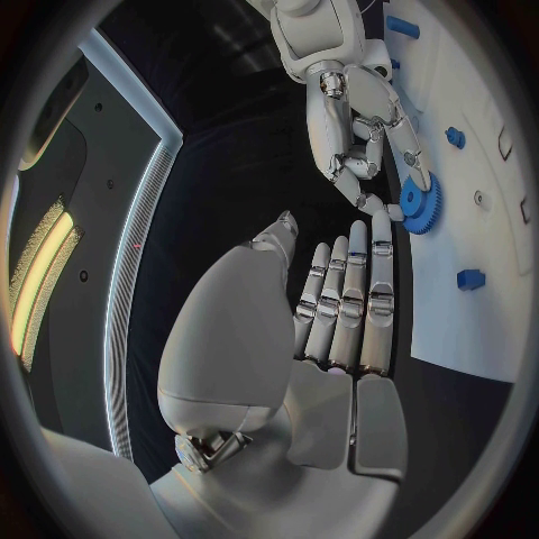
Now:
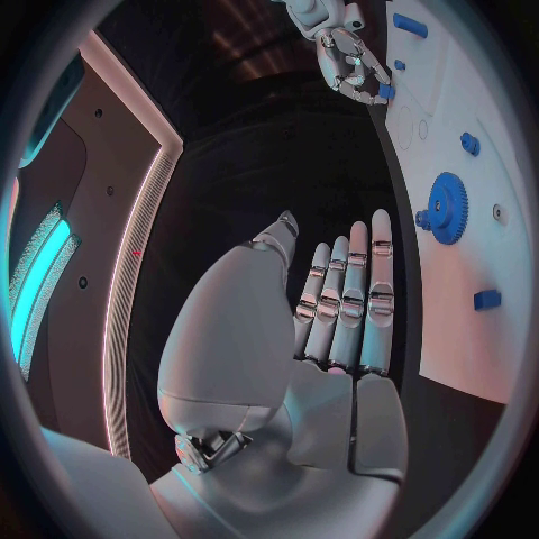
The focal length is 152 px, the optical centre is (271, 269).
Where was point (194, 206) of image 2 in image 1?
[194, 199]
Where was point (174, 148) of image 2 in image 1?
[174, 141]
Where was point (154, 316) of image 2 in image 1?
[154, 308]
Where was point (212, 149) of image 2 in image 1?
[212, 143]
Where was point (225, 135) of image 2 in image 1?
[225, 128]
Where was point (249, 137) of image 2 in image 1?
[249, 131]
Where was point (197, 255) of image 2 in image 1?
[197, 248]
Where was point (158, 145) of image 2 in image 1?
[158, 138]
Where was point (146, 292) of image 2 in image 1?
[146, 285]
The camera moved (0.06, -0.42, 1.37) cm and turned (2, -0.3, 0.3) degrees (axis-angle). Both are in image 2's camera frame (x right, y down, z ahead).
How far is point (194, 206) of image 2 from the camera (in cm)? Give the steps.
Same point in image 1: (194, 199)
Lens distortion: too large to triangulate
Depth by eye: about 95.1 cm
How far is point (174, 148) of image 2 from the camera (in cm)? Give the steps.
Same point in image 1: (174, 141)
Lens distortion: too large to triangulate
Depth by eye: about 125.8 cm
